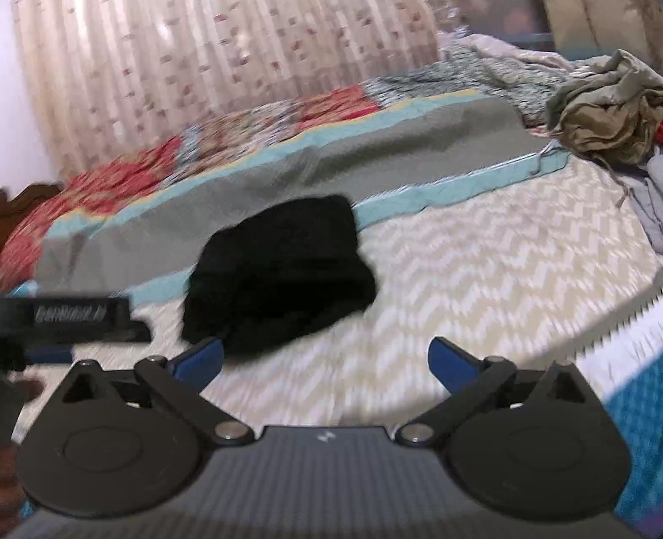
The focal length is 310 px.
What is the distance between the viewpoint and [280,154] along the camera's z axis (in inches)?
26.00

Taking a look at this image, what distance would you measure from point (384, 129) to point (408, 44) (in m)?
0.908

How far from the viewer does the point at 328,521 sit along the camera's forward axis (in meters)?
0.035

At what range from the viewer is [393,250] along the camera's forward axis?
38.2 cm

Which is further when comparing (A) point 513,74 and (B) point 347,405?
(A) point 513,74

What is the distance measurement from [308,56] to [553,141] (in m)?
1.071

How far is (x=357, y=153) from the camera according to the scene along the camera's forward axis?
0.620m

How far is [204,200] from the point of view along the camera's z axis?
2.178 ft

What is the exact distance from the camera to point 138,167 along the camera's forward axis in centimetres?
98.7

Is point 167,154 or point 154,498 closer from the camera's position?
point 154,498

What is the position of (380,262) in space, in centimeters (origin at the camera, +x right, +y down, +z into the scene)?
(5.8, -0.8, 37.3)

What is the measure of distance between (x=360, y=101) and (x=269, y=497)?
1.111 metres

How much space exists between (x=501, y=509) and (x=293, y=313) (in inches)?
11.74

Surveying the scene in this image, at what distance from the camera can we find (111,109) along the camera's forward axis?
1.056 m

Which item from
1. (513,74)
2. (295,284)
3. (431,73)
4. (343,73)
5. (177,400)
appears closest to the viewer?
(177,400)

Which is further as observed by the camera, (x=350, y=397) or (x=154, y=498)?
(x=350, y=397)

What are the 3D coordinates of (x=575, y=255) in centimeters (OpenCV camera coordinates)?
(25.7, -1.3, 25.8)

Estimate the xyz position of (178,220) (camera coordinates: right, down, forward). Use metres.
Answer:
(-0.355, -0.114, 0.667)

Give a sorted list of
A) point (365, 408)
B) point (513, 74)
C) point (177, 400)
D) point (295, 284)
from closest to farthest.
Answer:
point (177, 400) → point (365, 408) → point (295, 284) → point (513, 74)

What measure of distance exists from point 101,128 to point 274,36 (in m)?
0.913

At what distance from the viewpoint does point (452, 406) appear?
0.065 meters

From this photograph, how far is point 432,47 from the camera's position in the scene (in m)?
1.134

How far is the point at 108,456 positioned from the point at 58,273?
0.953m
